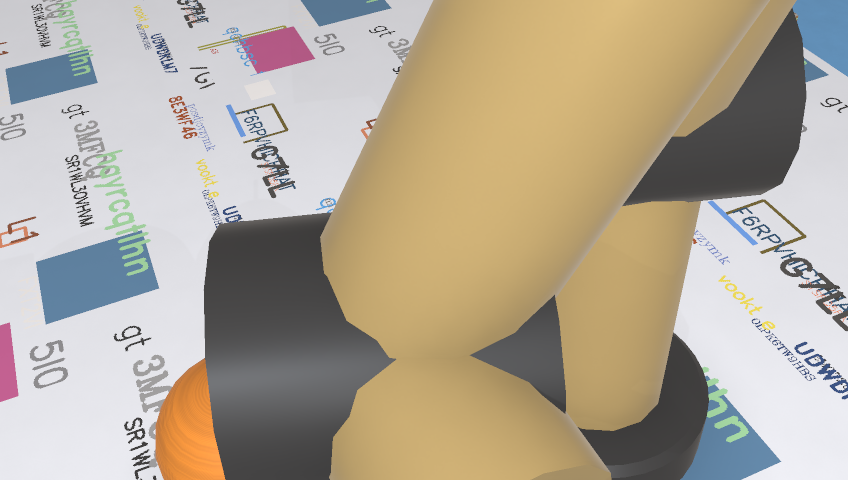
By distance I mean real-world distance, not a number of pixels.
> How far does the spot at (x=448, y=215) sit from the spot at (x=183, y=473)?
9.4in
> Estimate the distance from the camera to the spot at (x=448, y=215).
7.9in
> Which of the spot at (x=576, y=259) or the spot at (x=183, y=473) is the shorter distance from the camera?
the spot at (x=576, y=259)
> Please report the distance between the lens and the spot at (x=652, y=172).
11.8in
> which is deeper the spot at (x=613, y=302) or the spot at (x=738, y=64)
the spot at (x=613, y=302)
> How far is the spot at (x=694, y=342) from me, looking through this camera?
19.6in
